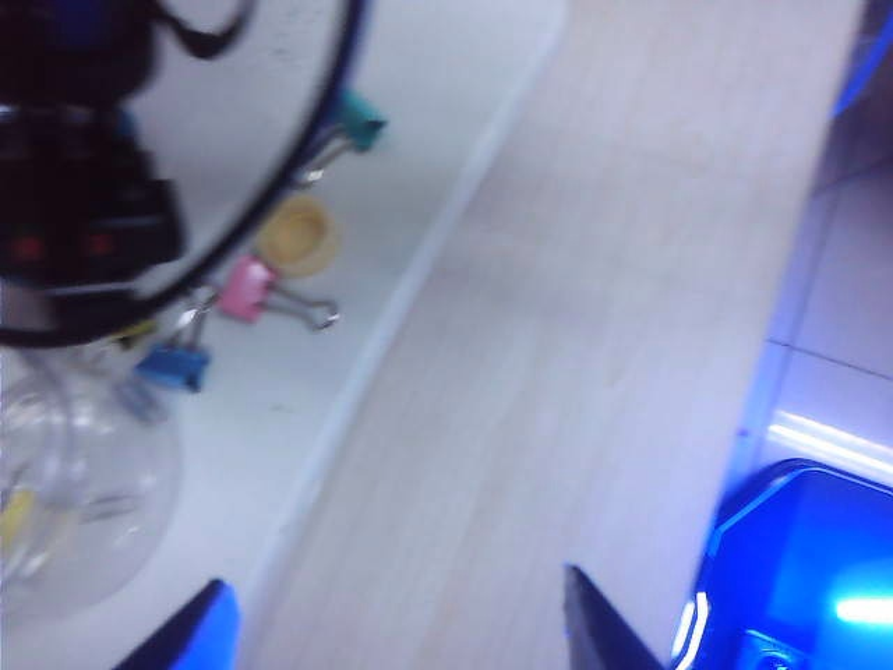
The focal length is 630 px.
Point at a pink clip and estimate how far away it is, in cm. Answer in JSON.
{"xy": [249, 285], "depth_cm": 27.0}
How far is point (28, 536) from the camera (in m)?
0.25
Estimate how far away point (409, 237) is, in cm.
27.2
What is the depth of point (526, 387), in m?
0.30
